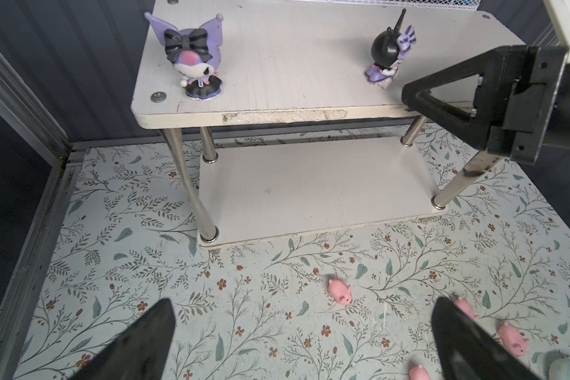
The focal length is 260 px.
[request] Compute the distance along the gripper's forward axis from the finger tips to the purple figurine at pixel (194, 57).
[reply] Estimated 14.0 centimetres.
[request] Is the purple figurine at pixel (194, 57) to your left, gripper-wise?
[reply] Yep.
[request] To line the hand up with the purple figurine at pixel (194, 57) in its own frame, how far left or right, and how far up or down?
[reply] Shift 7.5 centimetres left and 6.8 centimetres up.
